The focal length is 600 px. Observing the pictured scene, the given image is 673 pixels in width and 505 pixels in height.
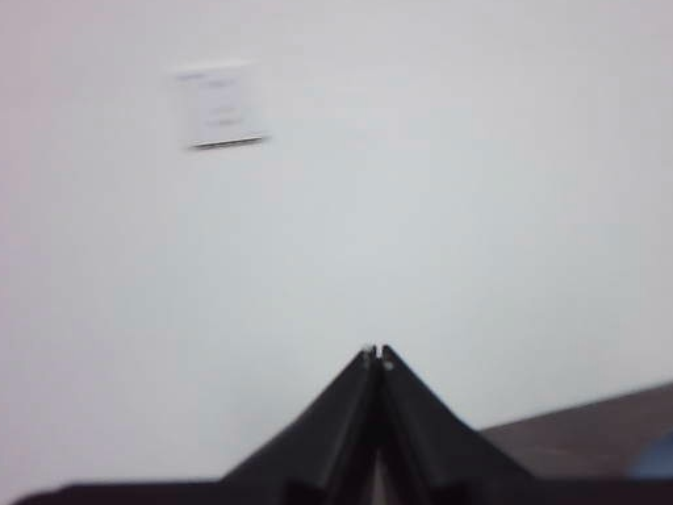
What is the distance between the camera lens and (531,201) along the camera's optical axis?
0.866 metres

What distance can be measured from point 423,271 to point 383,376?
2.441ft

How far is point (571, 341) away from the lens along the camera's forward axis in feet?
3.031

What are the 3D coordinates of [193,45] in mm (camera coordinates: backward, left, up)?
(-763, 178, 260)

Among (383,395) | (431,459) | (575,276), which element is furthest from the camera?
(575,276)

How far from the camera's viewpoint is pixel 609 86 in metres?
0.868

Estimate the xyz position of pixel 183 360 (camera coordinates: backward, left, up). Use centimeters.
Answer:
(-81.1, 20.2, -14.4)

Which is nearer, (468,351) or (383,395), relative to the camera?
(383,395)

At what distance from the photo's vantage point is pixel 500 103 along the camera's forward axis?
840 millimetres

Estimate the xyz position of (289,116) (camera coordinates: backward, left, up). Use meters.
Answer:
(-0.789, 0.061, 0.179)

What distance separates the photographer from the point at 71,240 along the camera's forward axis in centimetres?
76.5

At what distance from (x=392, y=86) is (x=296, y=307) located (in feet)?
1.081

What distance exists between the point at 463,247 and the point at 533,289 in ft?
0.448

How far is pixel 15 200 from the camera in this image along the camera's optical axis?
0.749m

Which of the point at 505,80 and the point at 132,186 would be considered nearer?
the point at 132,186

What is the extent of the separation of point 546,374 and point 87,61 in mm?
782

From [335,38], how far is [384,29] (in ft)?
0.225

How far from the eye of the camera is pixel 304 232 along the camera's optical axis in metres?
0.809

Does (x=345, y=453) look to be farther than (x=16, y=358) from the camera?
No

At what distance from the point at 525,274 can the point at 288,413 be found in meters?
0.402

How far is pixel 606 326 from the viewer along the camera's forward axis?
36.70 inches

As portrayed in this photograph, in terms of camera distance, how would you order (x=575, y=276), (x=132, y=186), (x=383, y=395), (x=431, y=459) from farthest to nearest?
1. (x=575, y=276)
2. (x=132, y=186)
3. (x=383, y=395)
4. (x=431, y=459)

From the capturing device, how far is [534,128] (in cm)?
85.4
